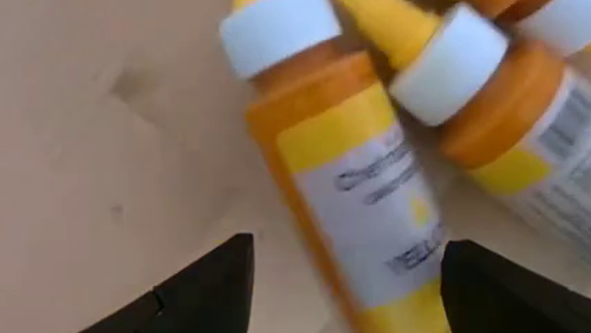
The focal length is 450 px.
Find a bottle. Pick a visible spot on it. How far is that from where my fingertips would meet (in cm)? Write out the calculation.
Where the fingertips would meet: pixel (352, 252), depth ~ 10.9 cm
Bottle: pixel (540, 139), depth ~ 9.4 cm
Forward = object depth - fingertip depth = 9.4 - 10.9 = -1.5 cm
Right of the fingertips ~ 3.8 cm
Down from the fingertips ~ -2.6 cm
Straight-line distance = sqrt(forward**2 + right**2 + down**2) = sqrt((-1.5)**2 + 3.8**2 + (-2.6)**2) = 4.8 cm
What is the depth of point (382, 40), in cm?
10.4
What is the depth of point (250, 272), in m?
0.097
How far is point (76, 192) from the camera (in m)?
0.125
